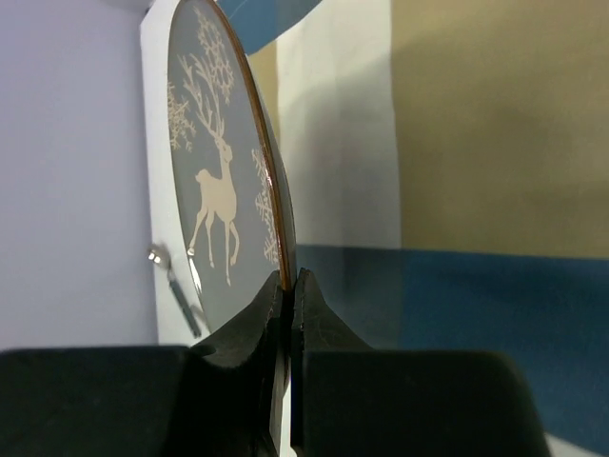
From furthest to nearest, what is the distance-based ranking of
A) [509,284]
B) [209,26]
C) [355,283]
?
[355,283] → [509,284] → [209,26]

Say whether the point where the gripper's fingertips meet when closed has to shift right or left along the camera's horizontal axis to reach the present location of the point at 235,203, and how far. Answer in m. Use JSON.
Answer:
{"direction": "left", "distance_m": 0.031}

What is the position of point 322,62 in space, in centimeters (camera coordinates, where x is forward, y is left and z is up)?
(30.2, -1.3, 13.6)

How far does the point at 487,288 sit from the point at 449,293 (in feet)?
0.079

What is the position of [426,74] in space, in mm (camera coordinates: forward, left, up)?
(226, -73, 94)

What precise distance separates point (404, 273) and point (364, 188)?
68 mm

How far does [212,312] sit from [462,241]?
0.165m

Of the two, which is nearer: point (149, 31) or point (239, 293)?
point (239, 293)

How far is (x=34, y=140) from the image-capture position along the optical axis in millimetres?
629

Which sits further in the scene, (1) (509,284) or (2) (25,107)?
(2) (25,107)

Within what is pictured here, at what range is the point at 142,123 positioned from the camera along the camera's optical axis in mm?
729

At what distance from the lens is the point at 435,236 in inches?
8.97

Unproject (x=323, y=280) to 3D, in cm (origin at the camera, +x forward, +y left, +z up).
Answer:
(31.6, -1.4, -4.1)

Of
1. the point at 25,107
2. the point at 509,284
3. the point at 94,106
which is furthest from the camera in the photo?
the point at 94,106

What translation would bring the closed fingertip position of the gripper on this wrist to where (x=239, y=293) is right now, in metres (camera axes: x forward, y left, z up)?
(0.060, 0.032, -0.015)

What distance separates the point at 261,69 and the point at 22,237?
0.526 m

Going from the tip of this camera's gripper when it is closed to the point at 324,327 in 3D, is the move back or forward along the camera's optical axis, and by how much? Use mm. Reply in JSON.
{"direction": "back", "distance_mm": 60}

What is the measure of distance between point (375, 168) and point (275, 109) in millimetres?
144

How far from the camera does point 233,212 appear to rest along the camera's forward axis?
198 mm

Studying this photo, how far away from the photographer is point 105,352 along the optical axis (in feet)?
0.113

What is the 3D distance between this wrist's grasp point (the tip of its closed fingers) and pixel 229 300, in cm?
8.8

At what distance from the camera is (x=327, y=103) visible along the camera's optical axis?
0.981 ft

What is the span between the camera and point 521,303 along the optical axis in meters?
0.189

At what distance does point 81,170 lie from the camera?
2.201 ft

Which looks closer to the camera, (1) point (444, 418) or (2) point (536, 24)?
(1) point (444, 418)

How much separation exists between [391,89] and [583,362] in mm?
185

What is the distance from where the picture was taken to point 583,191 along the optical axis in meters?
0.165
